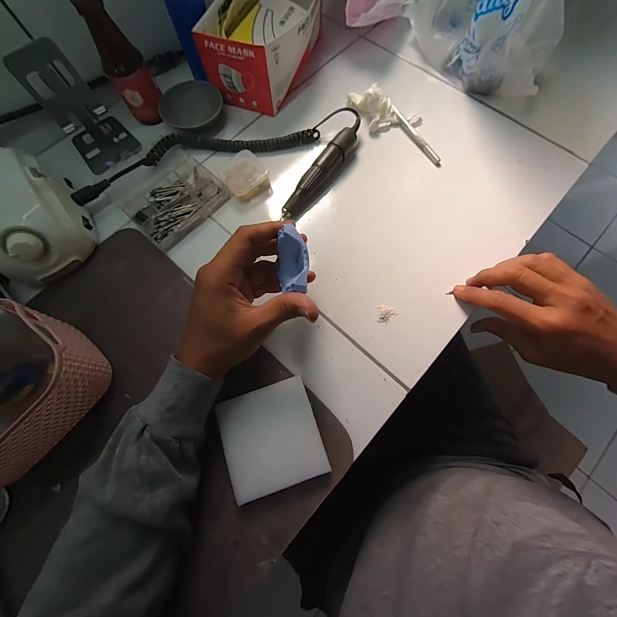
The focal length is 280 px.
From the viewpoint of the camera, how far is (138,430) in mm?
232

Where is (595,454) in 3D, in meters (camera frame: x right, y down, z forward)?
(0.927, 0.471, 0.909)

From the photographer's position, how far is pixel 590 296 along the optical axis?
0.859ft

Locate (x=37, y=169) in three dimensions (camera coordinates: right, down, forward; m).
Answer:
(-0.315, -0.162, 0.327)

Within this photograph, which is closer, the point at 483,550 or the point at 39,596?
the point at 39,596

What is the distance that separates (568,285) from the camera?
265mm

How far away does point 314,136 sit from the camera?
0.403 meters

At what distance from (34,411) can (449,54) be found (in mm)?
665

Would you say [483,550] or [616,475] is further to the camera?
[616,475]

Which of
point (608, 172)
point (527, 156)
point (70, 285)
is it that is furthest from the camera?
point (608, 172)

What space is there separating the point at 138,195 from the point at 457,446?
0.599 m

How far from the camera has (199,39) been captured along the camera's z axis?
1.171ft

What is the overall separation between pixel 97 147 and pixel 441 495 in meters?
0.667

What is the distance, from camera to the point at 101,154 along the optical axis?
41.4 cm

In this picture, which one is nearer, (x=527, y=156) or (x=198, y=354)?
(x=198, y=354)

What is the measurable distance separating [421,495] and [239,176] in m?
0.483

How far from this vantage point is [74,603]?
0.191 metres

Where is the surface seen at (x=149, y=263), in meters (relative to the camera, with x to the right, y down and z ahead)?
(-0.201, -0.056, 0.355)

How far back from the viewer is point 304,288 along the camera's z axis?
0.242 meters

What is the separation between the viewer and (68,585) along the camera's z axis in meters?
0.196

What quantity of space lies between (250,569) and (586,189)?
1.789 meters

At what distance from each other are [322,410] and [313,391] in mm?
22

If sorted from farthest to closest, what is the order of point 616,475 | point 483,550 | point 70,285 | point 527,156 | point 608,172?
point 608,172 > point 616,475 > point 527,156 > point 70,285 > point 483,550
